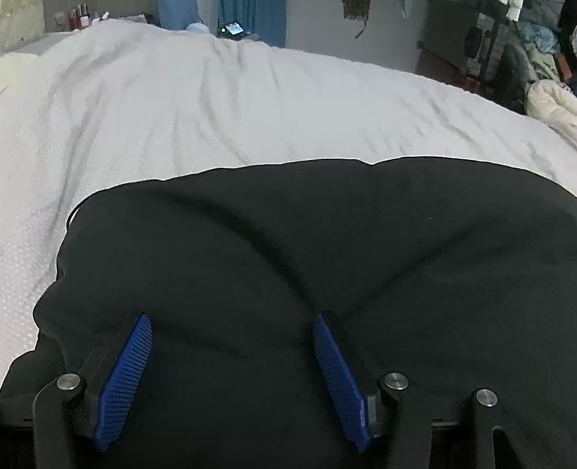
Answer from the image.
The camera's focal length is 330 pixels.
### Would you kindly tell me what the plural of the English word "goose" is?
The plural of "goose" is "geese".

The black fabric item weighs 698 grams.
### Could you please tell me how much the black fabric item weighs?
The black fabric item weighs 698 grams.

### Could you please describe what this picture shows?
A piece of black fabric lies on a white cover in a cluttered room, with black and blue gripper fingers reaching in at the bottom.

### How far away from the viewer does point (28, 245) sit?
About 223 mm

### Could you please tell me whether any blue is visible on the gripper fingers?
Yes, there is.

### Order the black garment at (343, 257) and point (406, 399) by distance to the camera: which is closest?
Point (406, 399)

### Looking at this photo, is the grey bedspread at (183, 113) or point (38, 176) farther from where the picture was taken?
The grey bedspread at (183, 113)

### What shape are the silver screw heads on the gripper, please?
Round

